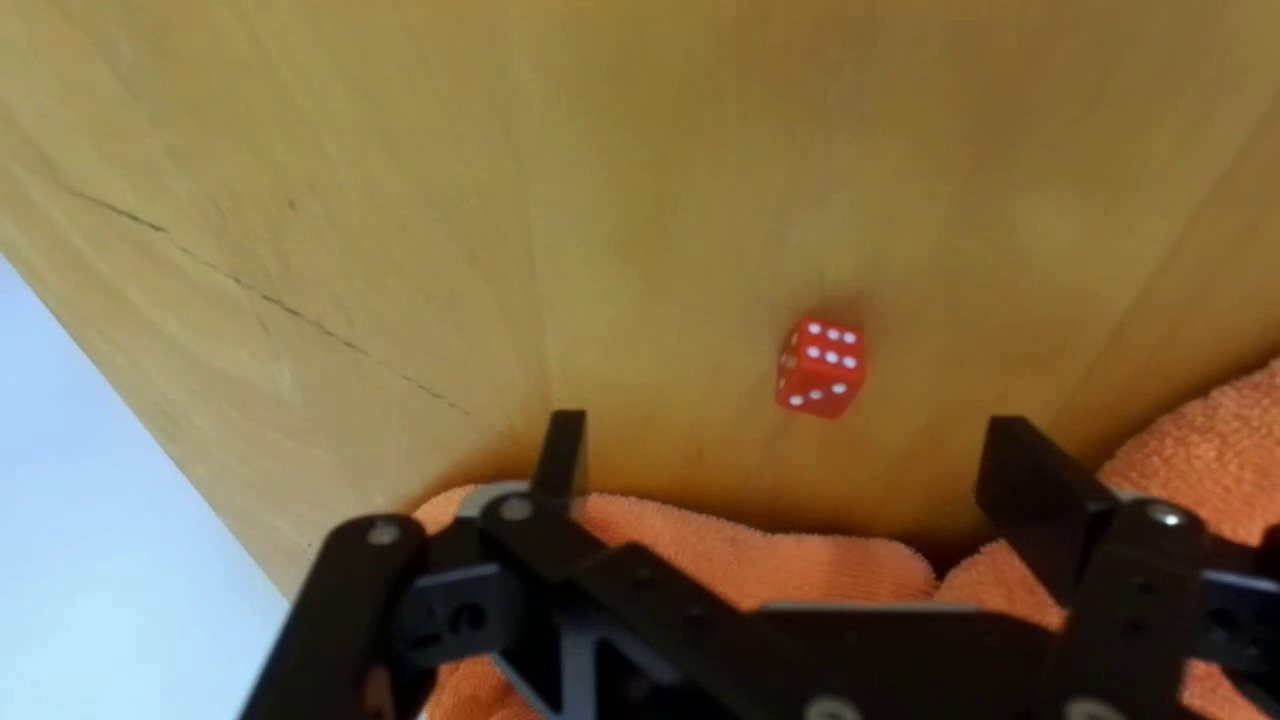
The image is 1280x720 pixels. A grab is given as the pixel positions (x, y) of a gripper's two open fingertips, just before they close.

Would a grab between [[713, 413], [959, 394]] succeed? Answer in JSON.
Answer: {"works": false, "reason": "slips"}

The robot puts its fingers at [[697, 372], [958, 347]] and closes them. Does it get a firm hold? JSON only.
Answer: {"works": true}

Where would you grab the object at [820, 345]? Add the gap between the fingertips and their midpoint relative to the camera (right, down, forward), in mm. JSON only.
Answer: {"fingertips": [[734, 339], [904, 367]], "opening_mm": 39, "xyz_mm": [40, -2, 167]}

